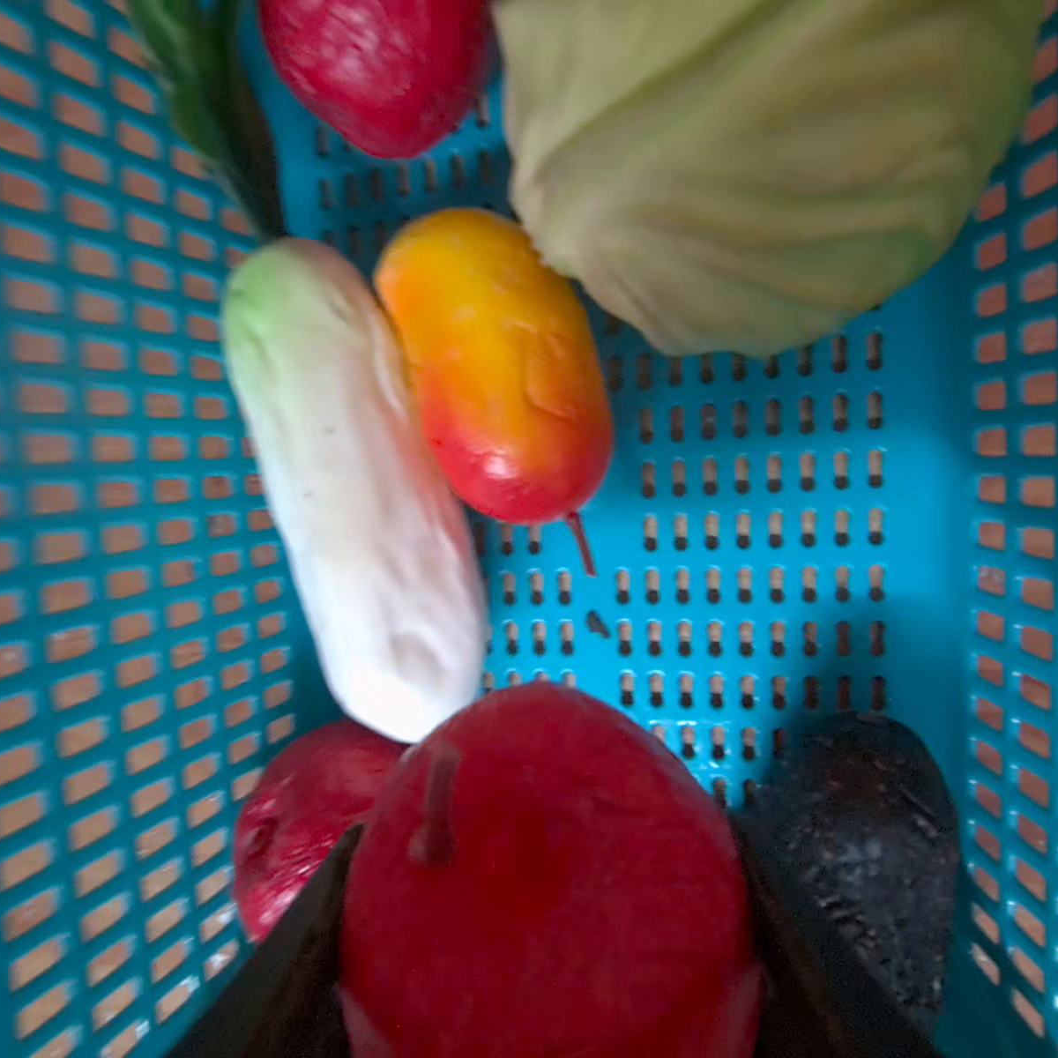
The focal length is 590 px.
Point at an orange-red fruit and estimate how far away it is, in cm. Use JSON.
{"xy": [495, 367], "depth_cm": 14.0}
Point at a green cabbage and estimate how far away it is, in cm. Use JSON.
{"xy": [751, 166], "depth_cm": 9.8}
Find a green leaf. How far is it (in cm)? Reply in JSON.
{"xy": [203, 100], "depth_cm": 13.8}
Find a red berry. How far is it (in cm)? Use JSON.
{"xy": [376, 64], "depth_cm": 13.9}
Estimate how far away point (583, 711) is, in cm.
8.8
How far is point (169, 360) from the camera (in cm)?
16.2
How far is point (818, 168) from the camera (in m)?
0.096
